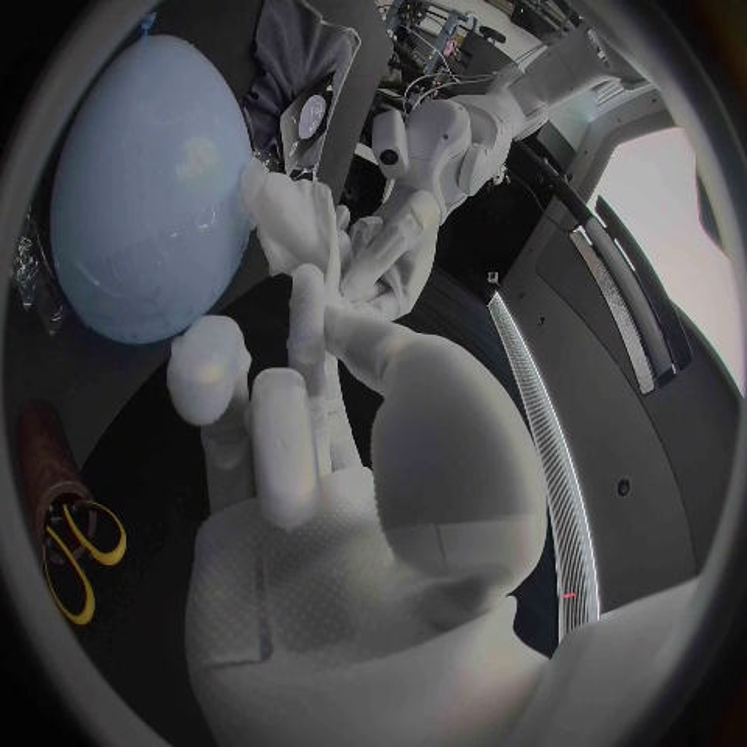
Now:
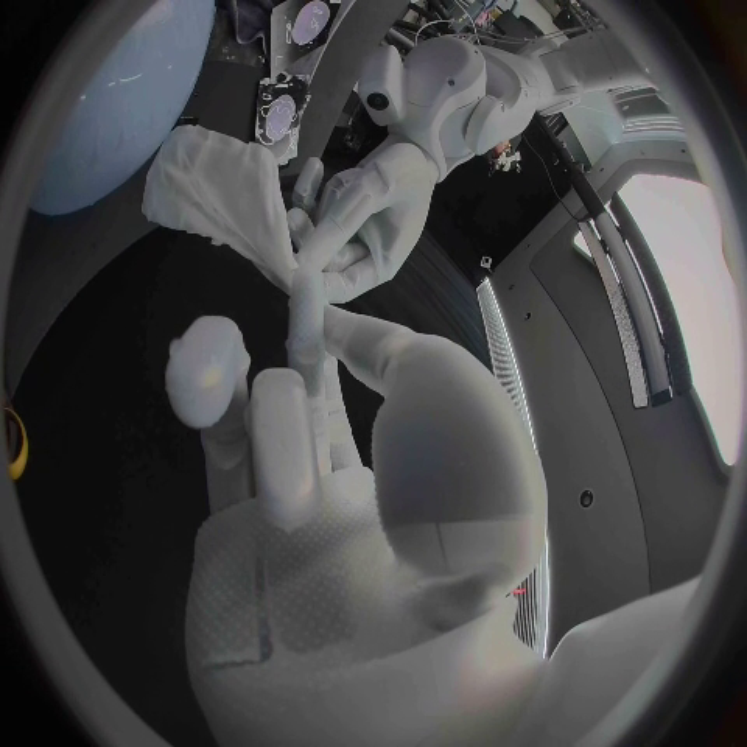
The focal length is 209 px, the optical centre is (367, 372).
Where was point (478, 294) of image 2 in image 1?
[490, 311]
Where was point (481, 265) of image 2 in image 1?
[489, 281]
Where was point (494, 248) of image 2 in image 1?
[498, 263]
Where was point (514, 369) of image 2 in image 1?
[536, 375]
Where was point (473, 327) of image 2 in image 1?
[492, 346]
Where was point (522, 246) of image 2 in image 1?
[525, 252]
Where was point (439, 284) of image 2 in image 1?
[453, 312]
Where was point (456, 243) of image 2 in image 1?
[462, 267]
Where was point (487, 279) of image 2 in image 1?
[497, 293]
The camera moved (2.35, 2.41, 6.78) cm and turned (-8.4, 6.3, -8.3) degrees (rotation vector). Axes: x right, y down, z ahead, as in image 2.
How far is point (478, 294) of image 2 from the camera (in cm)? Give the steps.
In image 1: (490, 311)
Lens distortion: too large to triangulate
Depth by eye ≈ 221.5 cm
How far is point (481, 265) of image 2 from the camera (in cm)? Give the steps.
In image 1: (489, 281)
Lens distortion: too large to triangulate
Depth by eye ≈ 226.4 cm
